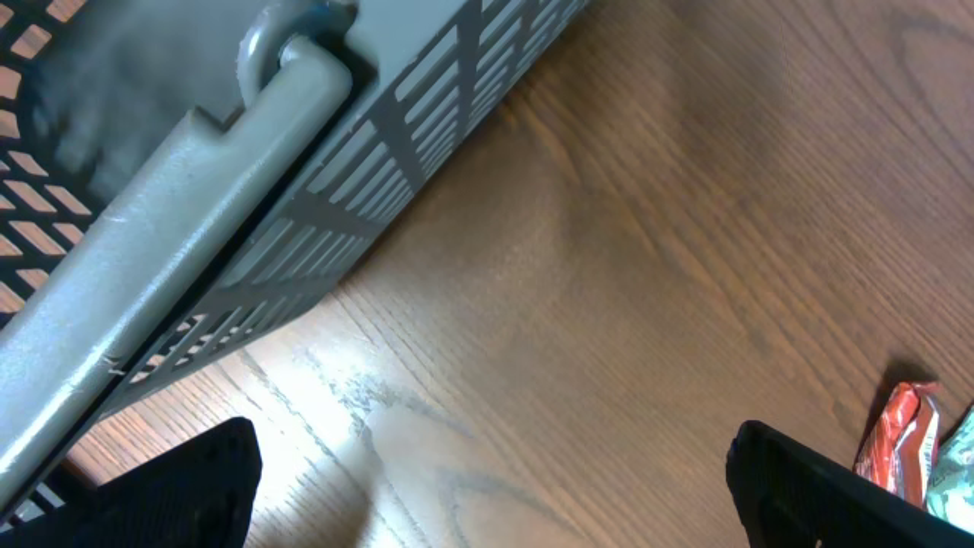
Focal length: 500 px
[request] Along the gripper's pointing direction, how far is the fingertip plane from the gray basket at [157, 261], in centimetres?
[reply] About 2.1 cm.
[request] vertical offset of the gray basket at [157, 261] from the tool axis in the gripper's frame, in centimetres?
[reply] Up: 3.0 cm.
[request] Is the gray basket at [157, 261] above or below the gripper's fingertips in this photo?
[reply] Above.
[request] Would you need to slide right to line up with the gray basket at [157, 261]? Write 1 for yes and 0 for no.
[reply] 0
